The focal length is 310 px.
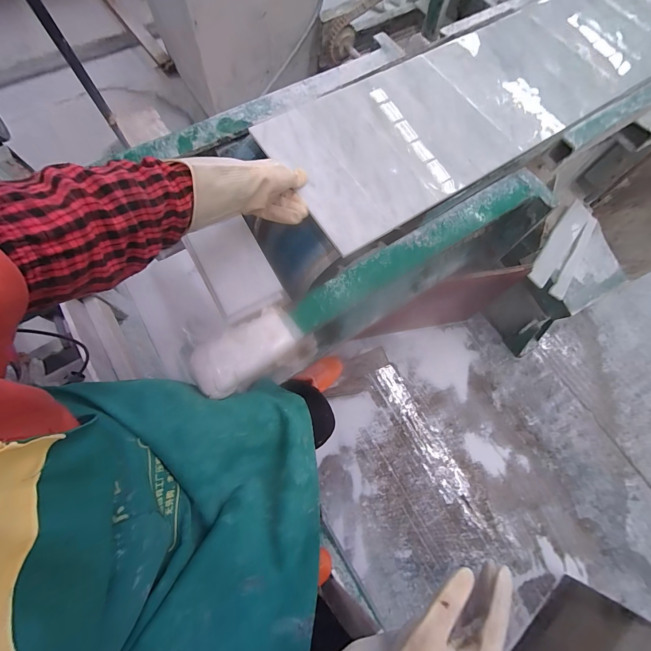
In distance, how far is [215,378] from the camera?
44.0 centimetres

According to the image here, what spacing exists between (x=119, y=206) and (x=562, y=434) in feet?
4.751

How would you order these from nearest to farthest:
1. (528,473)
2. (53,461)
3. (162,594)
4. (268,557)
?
(53,461)
(162,594)
(268,557)
(528,473)

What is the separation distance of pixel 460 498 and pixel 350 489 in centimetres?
38.0

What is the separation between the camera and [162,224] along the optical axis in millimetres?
336

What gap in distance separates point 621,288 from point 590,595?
114.6 cm

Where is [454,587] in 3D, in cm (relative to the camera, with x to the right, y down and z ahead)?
(11.9, 24.2, 28.5)

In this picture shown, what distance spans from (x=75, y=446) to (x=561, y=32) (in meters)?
1.222

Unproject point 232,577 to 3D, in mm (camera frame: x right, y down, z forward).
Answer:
(-115, 312, 382)

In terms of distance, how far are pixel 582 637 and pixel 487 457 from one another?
47.1cm

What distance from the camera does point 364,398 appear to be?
45.48 inches

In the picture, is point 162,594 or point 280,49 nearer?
point 162,594

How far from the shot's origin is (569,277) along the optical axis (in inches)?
36.43

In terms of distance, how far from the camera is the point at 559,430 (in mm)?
1137

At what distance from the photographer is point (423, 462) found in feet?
3.588

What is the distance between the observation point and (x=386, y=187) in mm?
532

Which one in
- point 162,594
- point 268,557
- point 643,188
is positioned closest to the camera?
point 162,594

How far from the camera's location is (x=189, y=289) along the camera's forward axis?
1268 mm

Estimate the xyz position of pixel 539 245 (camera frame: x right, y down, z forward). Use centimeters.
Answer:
(63.8, -23.8, 92.2)

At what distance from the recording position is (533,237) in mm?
915

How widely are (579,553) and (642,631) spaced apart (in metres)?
0.294

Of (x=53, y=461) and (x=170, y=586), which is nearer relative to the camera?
(x=53, y=461)

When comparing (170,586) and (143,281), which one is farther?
(143,281)
